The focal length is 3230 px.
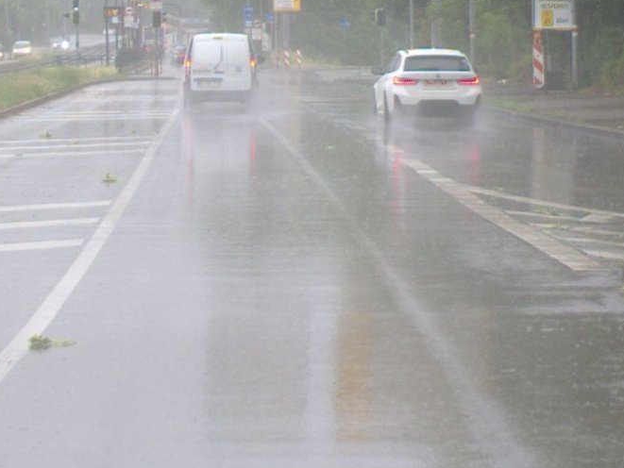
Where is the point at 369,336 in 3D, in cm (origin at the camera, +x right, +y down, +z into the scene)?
(132, 233, 7434)

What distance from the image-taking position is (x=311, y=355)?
74.3 metres

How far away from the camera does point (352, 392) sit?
244 ft

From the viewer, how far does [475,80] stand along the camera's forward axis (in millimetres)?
58859

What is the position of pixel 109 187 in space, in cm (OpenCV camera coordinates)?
(-464, -107, 7436)

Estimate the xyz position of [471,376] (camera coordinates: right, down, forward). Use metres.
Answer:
(3.66, 3.25, 74.37)

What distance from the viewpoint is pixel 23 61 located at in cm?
7371

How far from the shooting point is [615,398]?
242ft

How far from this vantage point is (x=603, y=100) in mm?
73974

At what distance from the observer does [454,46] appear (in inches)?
2354

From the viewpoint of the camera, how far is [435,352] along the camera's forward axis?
74.3 metres

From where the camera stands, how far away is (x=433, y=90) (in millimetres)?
58765
